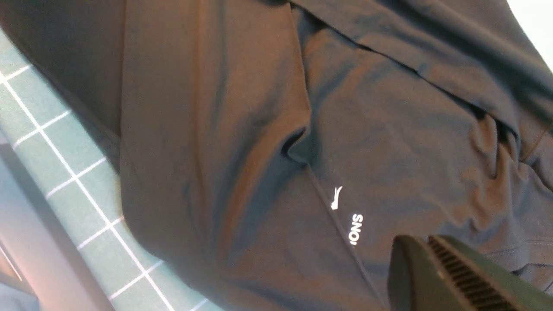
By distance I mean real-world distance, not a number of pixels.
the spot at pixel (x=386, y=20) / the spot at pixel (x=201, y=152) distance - 208 mm
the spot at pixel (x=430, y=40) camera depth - 364 mm
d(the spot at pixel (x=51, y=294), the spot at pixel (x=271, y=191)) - 388 mm
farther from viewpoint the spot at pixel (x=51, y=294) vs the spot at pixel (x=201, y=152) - the spot at pixel (x=51, y=294)
